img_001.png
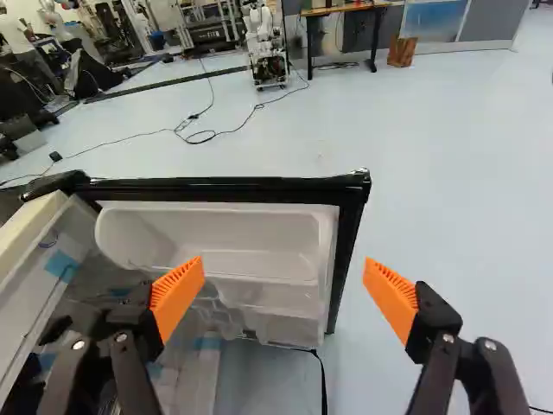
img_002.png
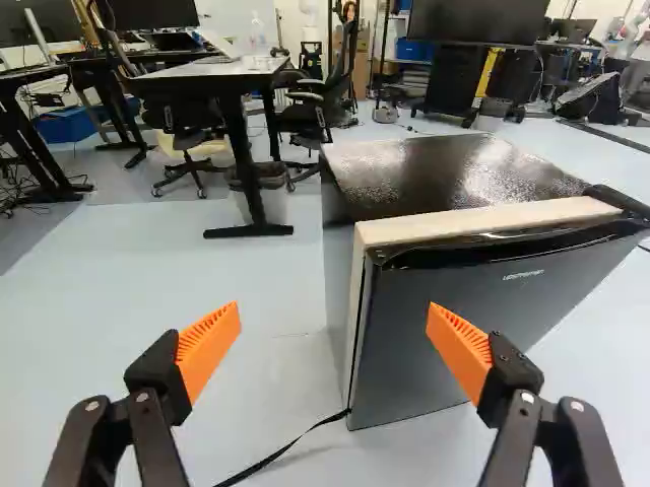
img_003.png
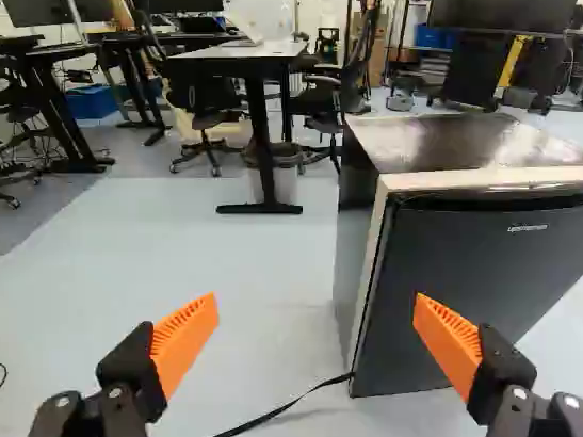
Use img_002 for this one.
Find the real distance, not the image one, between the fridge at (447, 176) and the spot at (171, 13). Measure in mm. 2175
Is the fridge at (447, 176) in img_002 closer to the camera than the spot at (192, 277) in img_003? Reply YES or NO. YES
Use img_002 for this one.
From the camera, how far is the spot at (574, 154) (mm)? 2731
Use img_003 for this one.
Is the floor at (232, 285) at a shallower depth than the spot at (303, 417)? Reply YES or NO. NO
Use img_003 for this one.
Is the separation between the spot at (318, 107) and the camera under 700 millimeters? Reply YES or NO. NO
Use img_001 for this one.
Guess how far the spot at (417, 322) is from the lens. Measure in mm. 112
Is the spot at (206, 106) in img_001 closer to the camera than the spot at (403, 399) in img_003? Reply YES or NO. NO
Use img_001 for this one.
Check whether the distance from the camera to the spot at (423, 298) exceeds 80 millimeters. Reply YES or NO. YES
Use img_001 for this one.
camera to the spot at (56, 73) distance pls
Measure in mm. 3687
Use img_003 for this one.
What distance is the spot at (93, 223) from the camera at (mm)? 1769
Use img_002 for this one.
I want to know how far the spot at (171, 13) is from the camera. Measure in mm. 1504
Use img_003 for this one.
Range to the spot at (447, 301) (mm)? 484
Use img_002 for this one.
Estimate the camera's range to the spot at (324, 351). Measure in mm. 1001
